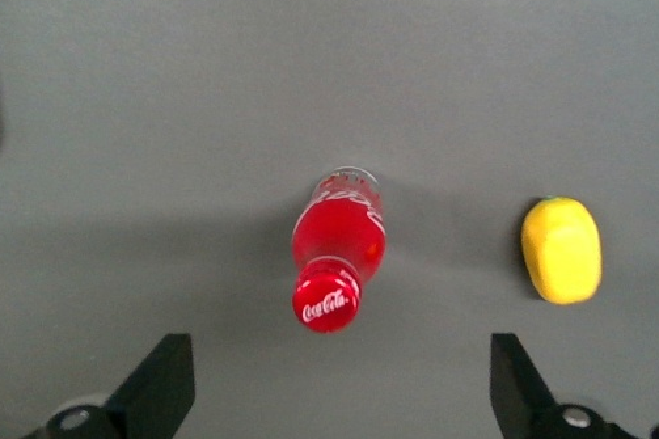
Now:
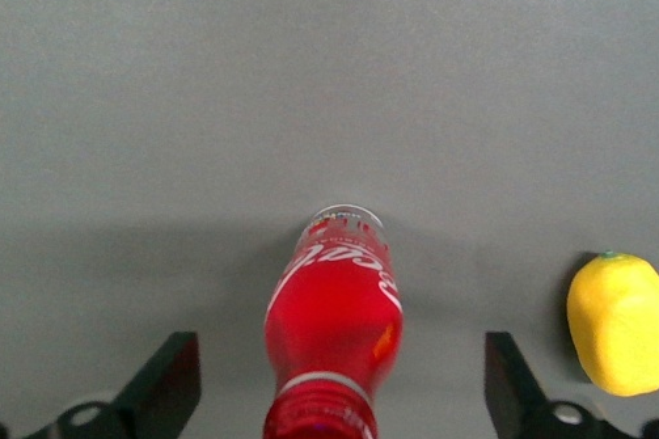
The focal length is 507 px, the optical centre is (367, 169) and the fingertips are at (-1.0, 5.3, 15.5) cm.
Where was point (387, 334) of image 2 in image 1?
[373, 247]
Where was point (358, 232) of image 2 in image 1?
[355, 184]
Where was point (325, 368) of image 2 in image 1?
[328, 257]
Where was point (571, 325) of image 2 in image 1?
[525, 254]
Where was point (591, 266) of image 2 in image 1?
[537, 207]
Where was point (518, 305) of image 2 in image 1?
[483, 240]
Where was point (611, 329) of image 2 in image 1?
[550, 253]
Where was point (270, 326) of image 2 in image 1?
[293, 242]
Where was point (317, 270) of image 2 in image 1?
[325, 205]
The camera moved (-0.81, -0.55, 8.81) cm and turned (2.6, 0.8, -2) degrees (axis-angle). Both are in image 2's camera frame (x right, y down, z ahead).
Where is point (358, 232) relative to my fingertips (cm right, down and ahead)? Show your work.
Match in image 1: (355, 184)
Lens distortion: small
Without the rotation = (355, 184) rotated by (-2.6, -0.8, 2) degrees = (347, 207)
Shift in y = 207 - 232 = -25 px
Pixels from centre = 207 - 169 = 38 px
Depth = (focal length * move down - pixels from centre * move ahead) / shift = (507 * (-0.55) - 38 * 8.81) / (-25) = (-278.85 - 334.78) / (-25) = -613.63 / (-25) = 24.5 cm
Right of the camera = (x - centre x) * depth / focal length = (358 - 367) * 24.5 / 507 = -0.4 cm
Down from the camera = (y - centre y) * depth / focal length = (232 - 169) * 24.5 / 507 = 3.0 cm
From the fingertips = (right, down, depth) - fingertips = (-0.4, 3.0, 24.5) - (-1.0, 5.3, 15.5) = (0.6, -2.3, 9.0) cm
If I closed now, would that point be between the fingertips? no
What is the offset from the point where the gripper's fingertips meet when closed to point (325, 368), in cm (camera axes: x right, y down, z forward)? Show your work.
Match in image 1: (328, 257)
Lens distortion: small
Without the rotation = (328, 257) rotated by (-2.6, -0.8, 2) degrees = (317, 279)
Shift in y = 279 - 368 = -89 px
Pixels from centre = 279 - 169 = 110 px
Depth = (focal length * move down - pixels from centre * move ahead) / shift = (507 * (-0.55) - 110 * 8.81) / (-89) = (-278.85 - 969.1) / (-89) = -1247.95 / (-89) = 14.0 cm
Right of the camera = (x - centre x) * depth / focal length = (325 - 367) * 14.0 / 507 = -1.2 cm
Down from the camera = (y - centre y) * depth / focal length = (368 - 169) * 14.0 / 507 = 5.5 cm
From the fingertips = (right, down, depth) - fingertips = (-1.2, 5.5, 14.0) - (-1.0, 5.3, 15.5) = (-0.2, 0.2, -1.5) cm
If I closed now, would that point be between the fingertips? yes
